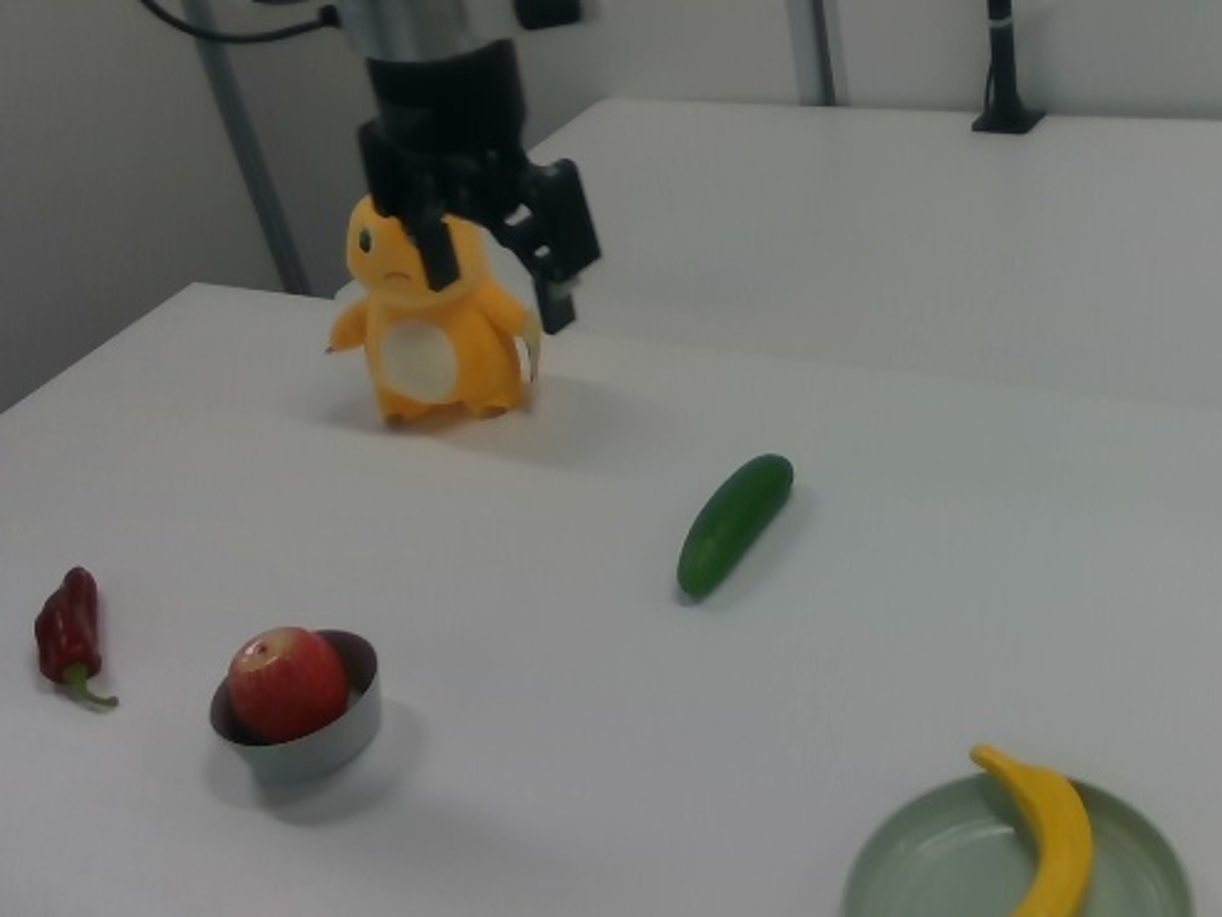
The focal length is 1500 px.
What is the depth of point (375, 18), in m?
0.72
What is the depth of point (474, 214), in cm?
80.7
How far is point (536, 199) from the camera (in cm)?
77.6
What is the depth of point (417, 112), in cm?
75.6
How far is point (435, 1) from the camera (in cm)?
71.5
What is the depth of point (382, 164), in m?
0.84
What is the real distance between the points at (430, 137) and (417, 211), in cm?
8.2
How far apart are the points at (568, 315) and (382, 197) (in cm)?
13.1
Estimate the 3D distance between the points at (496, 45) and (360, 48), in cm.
6.8
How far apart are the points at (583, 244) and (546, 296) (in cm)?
4.0
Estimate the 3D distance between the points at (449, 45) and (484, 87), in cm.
3.4
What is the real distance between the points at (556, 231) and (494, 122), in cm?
6.3
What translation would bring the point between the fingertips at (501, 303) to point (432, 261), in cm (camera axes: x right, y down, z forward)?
-4.1, -2.5, 0.4
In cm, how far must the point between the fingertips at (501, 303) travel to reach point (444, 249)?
4.9
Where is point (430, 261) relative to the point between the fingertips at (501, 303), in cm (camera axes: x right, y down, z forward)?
-4.2, -2.5, 0.2
